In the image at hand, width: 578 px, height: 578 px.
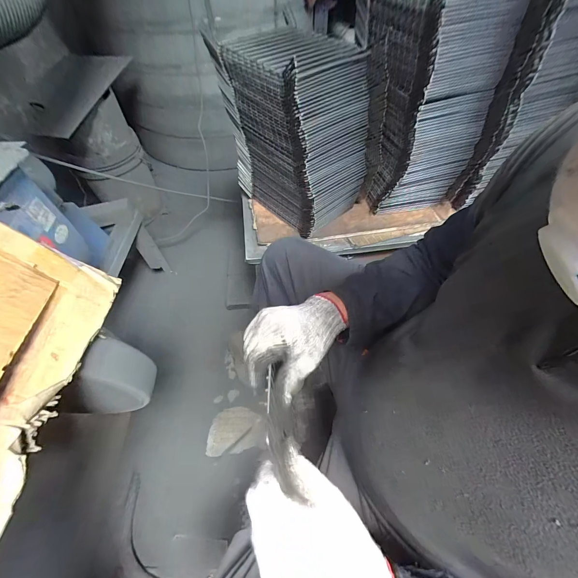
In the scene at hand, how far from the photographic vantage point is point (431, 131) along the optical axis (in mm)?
620

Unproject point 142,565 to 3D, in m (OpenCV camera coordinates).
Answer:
(-0.365, 0.688, 0.705)

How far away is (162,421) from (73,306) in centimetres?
67.6

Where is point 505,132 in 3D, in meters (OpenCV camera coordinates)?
(0.487, -0.351, 0.636)

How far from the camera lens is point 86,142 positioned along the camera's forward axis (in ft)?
3.55

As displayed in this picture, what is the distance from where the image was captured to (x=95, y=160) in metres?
1.12

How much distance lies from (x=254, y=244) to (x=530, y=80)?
668 mm

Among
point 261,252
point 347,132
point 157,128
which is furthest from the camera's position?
point 157,128

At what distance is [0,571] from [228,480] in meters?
0.48

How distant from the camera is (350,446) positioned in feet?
1.36

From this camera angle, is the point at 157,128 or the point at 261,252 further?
the point at 157,128

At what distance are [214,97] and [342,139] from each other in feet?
3.27

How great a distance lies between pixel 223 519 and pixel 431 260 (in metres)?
0.87

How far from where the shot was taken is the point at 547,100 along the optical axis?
61.2 cm

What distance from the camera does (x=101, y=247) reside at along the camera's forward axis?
0.89 meters

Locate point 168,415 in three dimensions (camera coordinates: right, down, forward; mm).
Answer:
(-373, 392, 876)

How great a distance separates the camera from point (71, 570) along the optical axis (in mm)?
633

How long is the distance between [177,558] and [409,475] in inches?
30.84

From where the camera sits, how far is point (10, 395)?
0.849ft

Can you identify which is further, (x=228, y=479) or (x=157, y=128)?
(x=157, y=128)

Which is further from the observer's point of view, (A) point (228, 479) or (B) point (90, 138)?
(B) point (90, 138)

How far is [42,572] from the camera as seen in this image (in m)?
0.59

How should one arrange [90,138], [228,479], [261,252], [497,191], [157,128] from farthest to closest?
[157,128], [90,138], [228,479], [261,252], [497,191]
